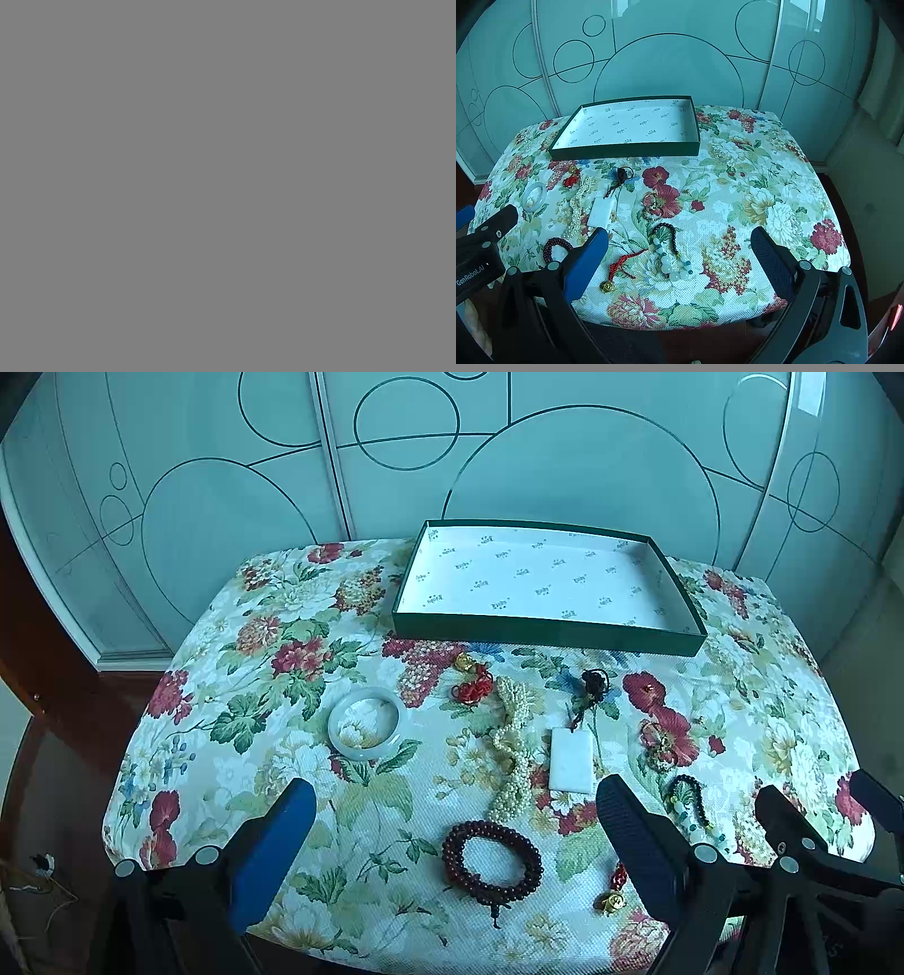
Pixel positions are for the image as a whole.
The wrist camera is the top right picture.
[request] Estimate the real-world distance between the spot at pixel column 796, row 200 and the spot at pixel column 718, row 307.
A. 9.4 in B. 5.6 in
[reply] A
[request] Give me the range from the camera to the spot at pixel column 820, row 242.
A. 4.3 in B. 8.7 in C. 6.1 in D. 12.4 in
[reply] B
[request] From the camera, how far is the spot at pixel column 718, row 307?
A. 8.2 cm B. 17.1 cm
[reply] B
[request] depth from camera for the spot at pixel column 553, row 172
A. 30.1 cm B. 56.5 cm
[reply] A
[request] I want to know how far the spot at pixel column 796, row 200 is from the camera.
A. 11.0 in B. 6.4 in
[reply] A
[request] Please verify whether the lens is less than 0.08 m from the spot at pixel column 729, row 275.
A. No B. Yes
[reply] A
